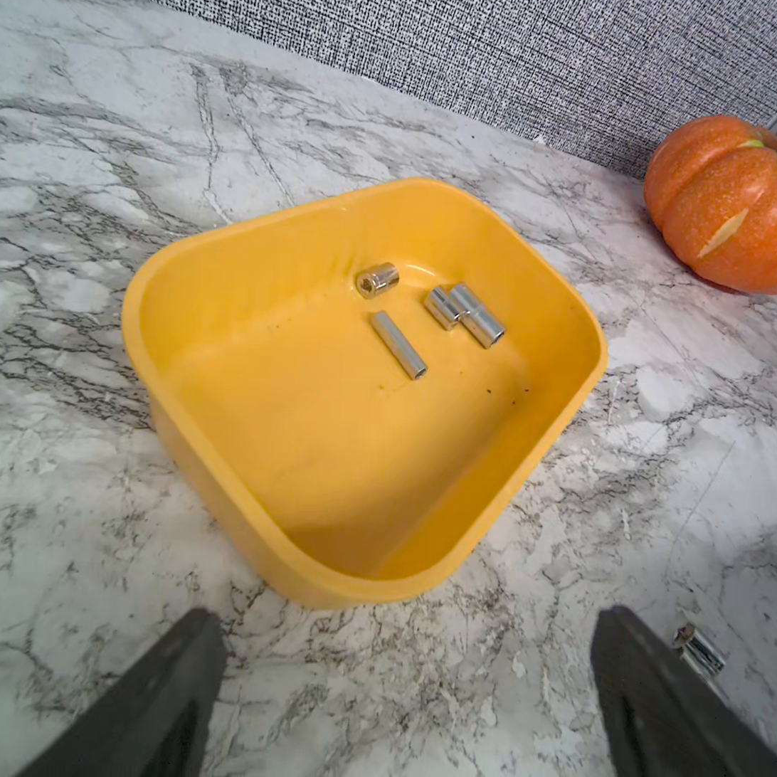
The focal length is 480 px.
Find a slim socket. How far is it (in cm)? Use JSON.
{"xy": [387, 330], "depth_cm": 28.2}
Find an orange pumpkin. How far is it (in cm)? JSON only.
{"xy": [752, 218], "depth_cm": 46.3}
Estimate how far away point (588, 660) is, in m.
0.228
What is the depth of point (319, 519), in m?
0.211
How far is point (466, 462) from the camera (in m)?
0.261
